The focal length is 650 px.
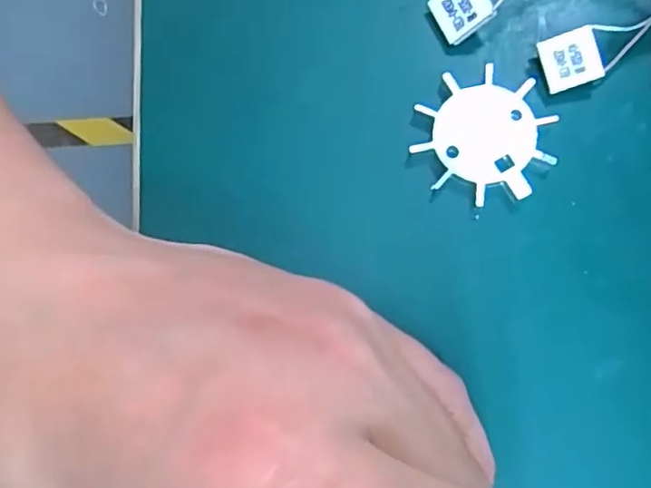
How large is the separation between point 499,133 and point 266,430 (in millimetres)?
118

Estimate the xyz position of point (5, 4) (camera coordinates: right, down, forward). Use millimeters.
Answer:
(-229, -171, 467)

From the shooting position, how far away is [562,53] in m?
0.19

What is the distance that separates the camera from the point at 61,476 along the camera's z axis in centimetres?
11.9

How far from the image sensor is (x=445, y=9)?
19.4 cm

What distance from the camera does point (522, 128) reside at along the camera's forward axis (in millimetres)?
186

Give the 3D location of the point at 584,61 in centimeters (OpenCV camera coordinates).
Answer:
(7.4, -5.2, 18.6)

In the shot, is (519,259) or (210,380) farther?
(519,259)

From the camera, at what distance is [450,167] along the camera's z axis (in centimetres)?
18.6

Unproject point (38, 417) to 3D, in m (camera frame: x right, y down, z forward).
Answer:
(-0.053, 0.032, 0.120)

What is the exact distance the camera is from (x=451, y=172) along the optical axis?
0.19 m

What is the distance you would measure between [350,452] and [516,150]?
112mm

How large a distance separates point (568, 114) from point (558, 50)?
1.9 cm

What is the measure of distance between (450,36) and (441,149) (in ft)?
0.12

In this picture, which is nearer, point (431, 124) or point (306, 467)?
point (306, 467)

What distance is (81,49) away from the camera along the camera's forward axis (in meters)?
0.51

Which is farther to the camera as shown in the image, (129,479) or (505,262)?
(505,262)

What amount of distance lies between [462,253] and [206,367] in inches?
3.92

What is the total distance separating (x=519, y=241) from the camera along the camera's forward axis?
7.37 inches

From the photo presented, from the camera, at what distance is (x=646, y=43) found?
19.2 cm
